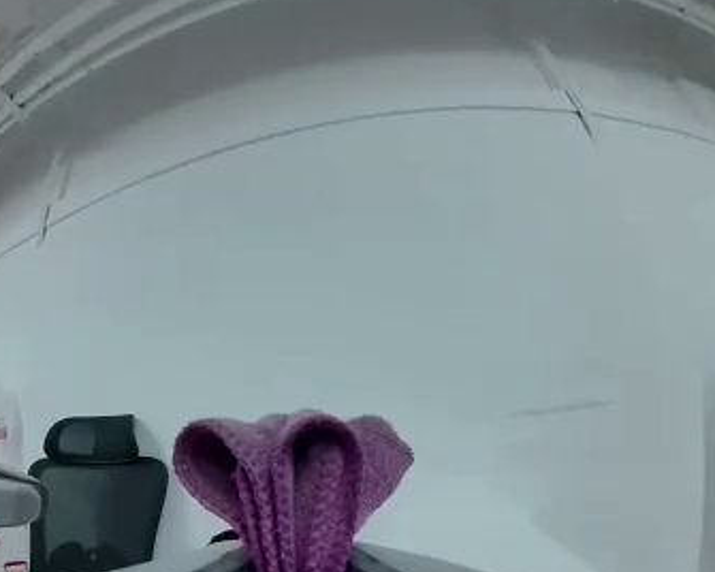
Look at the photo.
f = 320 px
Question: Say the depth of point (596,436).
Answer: Approximately 745 millimetres.

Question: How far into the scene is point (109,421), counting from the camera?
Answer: Approximately 815 millimetres.

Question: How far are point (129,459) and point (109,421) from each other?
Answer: Approximately 163 millimetres.

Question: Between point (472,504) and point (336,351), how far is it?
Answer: Approximately 568 millimetres.

